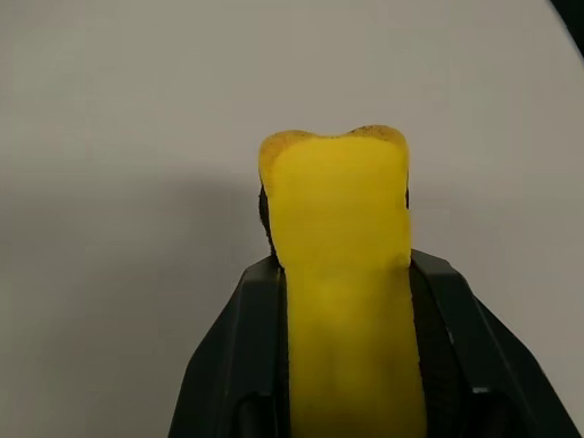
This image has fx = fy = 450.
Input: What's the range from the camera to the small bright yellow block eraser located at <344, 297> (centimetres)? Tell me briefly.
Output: 8.2cm, roughly.
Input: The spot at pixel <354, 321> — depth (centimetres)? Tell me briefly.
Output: 8.0cm or so.
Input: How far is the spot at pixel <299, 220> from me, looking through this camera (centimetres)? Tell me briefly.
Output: Maybe 8.8cm.
